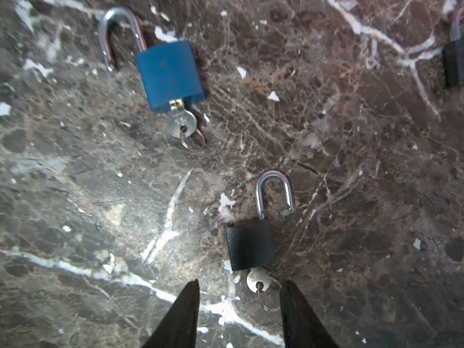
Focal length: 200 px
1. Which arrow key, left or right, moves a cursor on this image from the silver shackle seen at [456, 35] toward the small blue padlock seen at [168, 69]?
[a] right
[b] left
b
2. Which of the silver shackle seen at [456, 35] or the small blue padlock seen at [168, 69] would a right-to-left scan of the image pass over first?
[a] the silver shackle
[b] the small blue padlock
a
